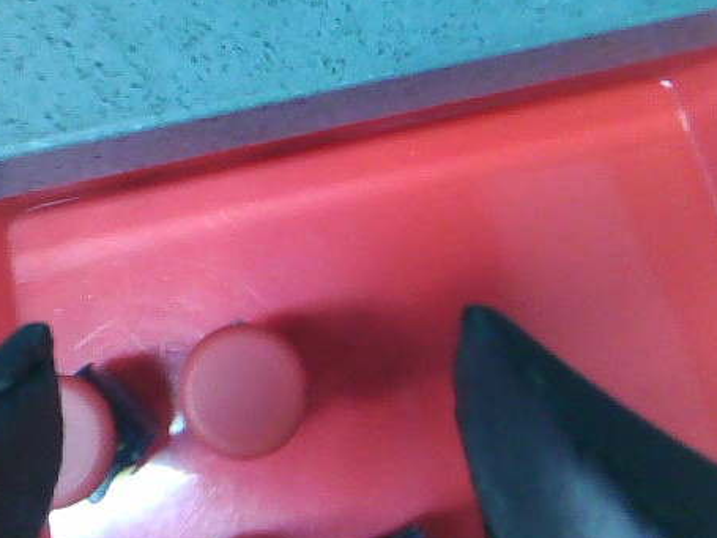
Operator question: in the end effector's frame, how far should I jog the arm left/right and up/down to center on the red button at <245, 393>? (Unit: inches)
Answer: It's 0.2in left and 2.8in down.
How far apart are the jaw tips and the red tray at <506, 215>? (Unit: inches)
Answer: Estimated at 8.7in.
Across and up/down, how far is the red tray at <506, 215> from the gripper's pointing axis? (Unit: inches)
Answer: Shift 3.9in right and 2.3in down.
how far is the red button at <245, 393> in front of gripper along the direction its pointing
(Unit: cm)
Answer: Still 9.1cm.
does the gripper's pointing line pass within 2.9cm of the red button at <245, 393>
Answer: No.
